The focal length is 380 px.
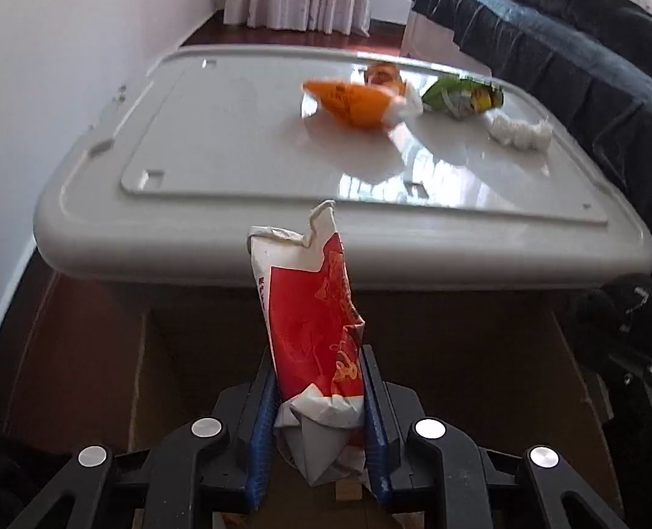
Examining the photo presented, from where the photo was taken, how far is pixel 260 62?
0.487 meters

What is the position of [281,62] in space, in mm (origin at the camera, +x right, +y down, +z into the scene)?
(-63, -293, 491)

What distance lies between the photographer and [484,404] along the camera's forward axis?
39.4 cm

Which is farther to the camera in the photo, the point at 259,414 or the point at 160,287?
the point at 160,287

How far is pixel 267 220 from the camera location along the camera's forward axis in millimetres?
269

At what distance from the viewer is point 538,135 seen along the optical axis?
396mm

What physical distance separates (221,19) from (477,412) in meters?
2.228

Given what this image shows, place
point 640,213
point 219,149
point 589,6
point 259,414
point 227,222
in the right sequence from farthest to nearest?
point 589,6
point 640,213
point 219,149
point 227,222
point 259,414

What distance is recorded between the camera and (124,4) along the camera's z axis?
2.449 feet

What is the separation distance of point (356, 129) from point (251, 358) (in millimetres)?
250

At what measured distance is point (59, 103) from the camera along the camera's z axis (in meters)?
0.586

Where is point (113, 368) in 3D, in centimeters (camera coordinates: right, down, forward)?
(-34.4, 16.9, 52.7)

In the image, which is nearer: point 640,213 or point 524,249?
point 524,249

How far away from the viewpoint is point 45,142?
1.867 ft

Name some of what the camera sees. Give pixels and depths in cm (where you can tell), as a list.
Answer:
- open cardboard box (171, 385)
- orange wrapper (355, 102): 33.7 cm
- grey bin lid (257, 140): 34.0 cm
- green wrapper (462, 95): 41.4 cm
- white tissue wad (521, 131): 39.2 cm

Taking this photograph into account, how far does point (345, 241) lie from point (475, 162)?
0.684 ft

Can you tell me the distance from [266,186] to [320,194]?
0.044 m

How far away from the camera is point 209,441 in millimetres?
70
